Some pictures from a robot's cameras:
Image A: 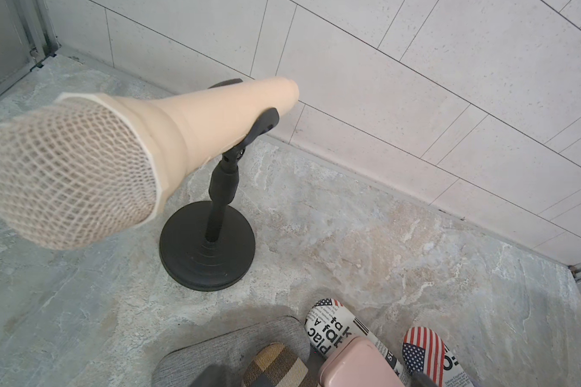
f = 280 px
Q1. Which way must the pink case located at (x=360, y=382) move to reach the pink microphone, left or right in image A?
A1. Left

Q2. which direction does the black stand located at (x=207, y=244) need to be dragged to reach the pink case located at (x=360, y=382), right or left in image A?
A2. Right

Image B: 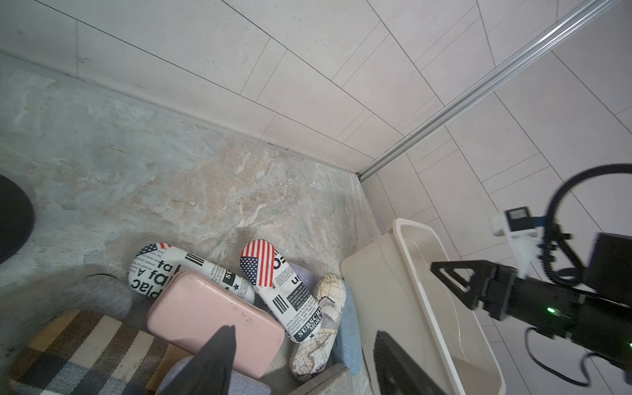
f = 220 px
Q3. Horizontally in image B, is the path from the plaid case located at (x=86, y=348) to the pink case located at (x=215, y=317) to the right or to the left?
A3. Right

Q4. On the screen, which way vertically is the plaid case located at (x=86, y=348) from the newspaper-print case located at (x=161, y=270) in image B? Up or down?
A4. Down

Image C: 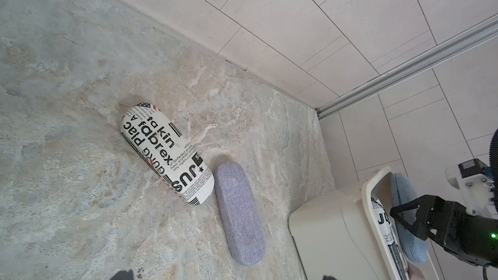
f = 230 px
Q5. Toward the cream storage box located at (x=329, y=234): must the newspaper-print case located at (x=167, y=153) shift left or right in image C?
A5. Right

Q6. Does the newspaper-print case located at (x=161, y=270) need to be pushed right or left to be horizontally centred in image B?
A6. Right

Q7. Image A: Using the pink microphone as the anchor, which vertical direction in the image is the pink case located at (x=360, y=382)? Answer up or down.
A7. Down

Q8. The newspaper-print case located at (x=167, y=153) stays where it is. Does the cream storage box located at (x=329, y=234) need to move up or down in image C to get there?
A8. Up

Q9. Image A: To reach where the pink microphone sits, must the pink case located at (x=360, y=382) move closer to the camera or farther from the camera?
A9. Closer

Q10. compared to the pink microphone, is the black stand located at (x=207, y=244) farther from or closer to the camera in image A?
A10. Farther

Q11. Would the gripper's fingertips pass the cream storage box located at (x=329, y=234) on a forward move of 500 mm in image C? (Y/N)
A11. Y

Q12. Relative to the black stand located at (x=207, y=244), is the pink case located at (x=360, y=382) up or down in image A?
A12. Down

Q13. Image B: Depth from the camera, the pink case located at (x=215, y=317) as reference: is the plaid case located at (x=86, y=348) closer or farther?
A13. Closer

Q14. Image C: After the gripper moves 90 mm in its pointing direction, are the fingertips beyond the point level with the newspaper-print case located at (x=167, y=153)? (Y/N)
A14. N

